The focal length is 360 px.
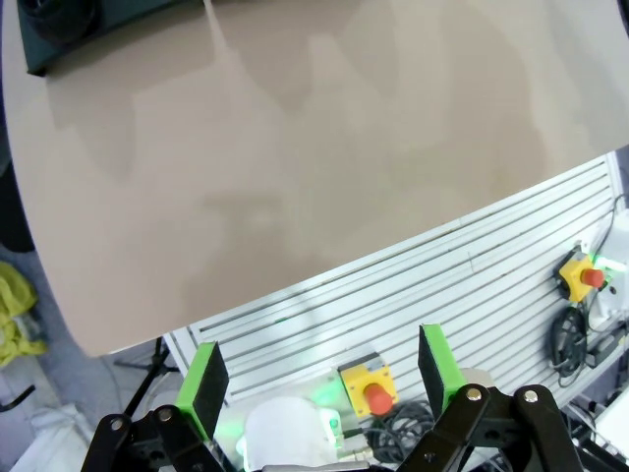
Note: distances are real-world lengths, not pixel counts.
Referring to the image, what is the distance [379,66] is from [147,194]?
314 mm

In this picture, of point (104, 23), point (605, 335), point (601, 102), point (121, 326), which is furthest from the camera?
point (605, 335)

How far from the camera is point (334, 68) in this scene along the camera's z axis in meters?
0.39

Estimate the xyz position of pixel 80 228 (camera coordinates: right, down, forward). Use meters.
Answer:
(-0.283, -0.016, 0.357)

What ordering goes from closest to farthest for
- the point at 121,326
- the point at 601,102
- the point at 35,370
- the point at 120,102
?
the point at 120,102
the point at 121,326
the point at 601,102
the point at 35,370

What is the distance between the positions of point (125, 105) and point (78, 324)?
0.27 metres

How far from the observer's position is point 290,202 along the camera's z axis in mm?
399

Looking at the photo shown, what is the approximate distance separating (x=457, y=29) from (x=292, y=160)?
0.30 m

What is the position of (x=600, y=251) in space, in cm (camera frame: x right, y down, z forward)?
(64.6, 2.1, 64.2)

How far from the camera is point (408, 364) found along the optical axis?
1.980 ft

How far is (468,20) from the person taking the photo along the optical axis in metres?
0.41

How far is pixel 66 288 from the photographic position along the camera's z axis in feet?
1.18

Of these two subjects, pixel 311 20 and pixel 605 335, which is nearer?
pixel 311 20

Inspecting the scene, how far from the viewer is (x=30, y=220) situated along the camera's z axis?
34.2 centimetres

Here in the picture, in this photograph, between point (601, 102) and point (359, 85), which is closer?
point (359, 85)

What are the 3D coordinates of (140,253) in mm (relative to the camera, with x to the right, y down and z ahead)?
(-205, 13, 374)

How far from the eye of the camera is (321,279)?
22.09 inches

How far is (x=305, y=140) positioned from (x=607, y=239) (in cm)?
73.4

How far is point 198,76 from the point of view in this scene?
1.197 feet

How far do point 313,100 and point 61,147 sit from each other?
0.31 meters

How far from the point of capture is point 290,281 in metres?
0.41

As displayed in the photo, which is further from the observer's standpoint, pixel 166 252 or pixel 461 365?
pixel 461 365

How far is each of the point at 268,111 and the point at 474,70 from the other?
0.945ft
